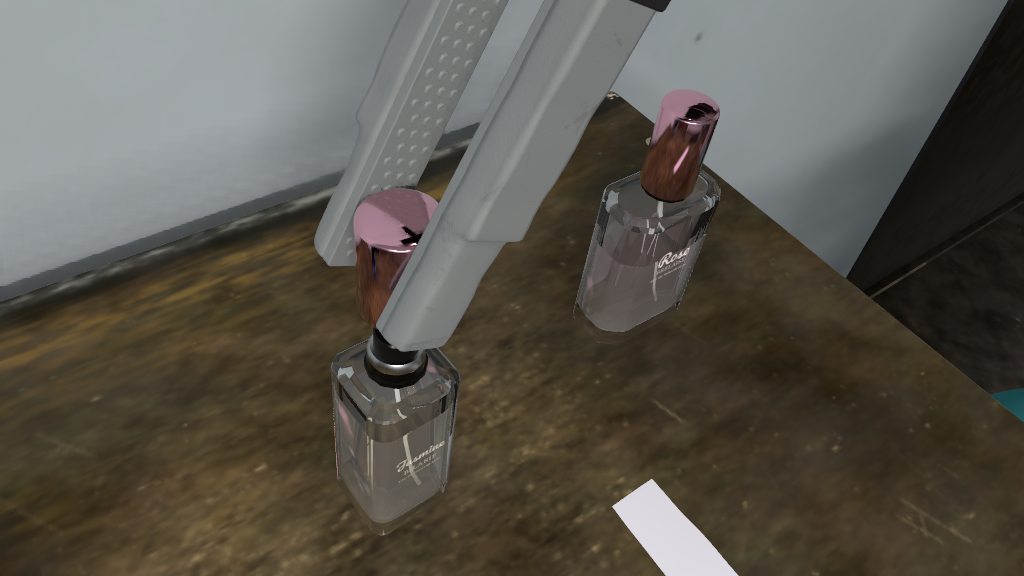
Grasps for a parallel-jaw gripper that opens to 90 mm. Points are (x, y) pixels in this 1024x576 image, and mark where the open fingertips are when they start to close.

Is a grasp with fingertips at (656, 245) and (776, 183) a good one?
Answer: No

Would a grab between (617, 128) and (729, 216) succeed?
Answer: Yes

